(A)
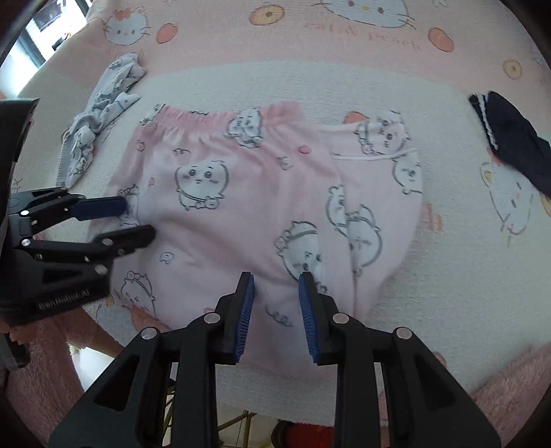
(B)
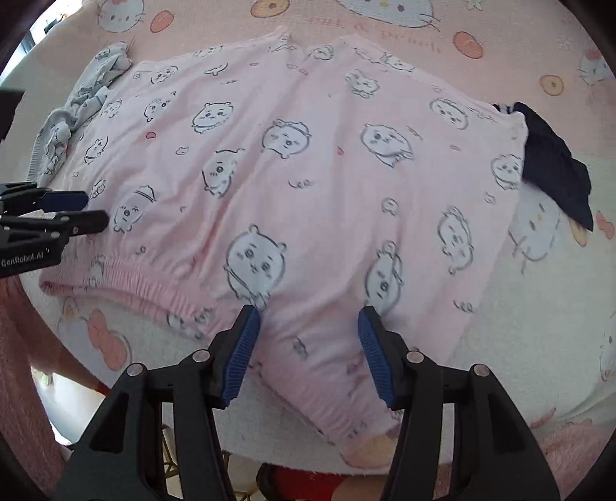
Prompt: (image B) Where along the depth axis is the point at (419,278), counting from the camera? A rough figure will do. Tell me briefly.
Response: Close to 12 centimetres.

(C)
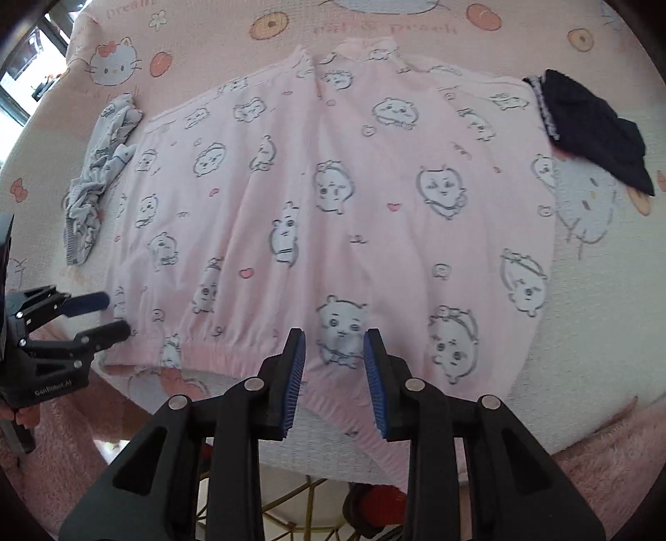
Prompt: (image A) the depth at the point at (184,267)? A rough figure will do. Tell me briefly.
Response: About 14 centimetres from the camera.

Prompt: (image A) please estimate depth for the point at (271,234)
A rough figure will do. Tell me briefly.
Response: The depth is 13 centimetres.

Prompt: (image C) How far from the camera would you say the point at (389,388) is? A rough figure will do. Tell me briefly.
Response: Looks like 8 centimetres.

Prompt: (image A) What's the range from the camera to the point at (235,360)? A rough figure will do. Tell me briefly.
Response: It's roughly 7 centimetres from the lens.

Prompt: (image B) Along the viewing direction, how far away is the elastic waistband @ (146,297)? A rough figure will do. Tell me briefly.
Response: It's 12 centimetres away.

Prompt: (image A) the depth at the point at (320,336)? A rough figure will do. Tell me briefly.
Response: Somewhere near 7 centimetres.

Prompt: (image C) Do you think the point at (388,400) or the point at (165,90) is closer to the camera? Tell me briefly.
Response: It looks like the point at (388,400) is nearer.

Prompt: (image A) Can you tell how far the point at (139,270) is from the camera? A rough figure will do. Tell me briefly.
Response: It's roughly 14 centimetres from the lens.

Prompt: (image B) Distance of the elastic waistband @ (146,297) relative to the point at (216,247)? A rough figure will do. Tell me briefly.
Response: Around 6 centimetres.

